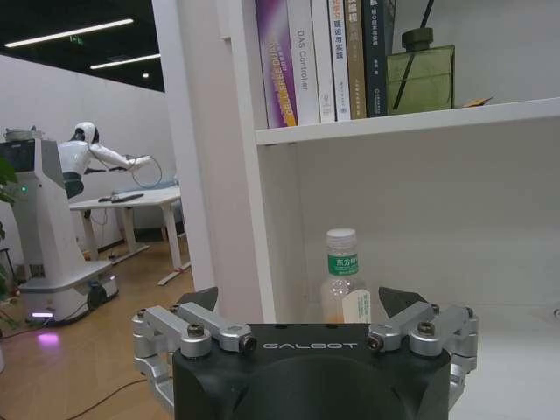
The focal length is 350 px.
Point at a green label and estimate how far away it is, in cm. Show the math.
Position in the image: (341, 266)
Edge pixels: (328, 265), (357, 264)
Size in the image = √((357 − 328)² + (265 − 264)²) = 29 px
Real size ≈ 3.8 cm
Depth = focal length × real size / size in the image = 350 × 3.8 / 29 = 45.9 cm
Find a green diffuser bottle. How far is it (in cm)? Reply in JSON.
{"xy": [421, 78], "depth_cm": 47.6}
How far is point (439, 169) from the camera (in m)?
0.608
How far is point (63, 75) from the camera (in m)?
3.801
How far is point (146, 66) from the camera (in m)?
5.442
